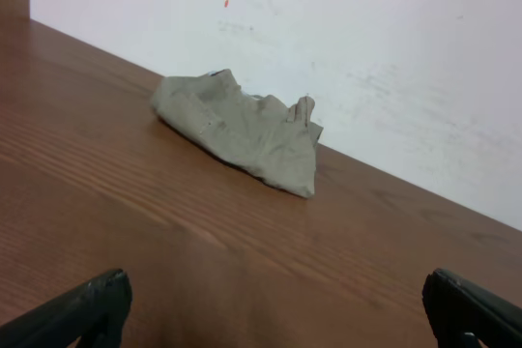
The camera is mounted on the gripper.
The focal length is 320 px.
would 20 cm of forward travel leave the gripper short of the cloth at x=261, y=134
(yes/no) Yes.
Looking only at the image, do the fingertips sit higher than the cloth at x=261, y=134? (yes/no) No.
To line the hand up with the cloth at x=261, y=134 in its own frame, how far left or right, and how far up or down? Go 0.027 m to the left and 0.078 m down.
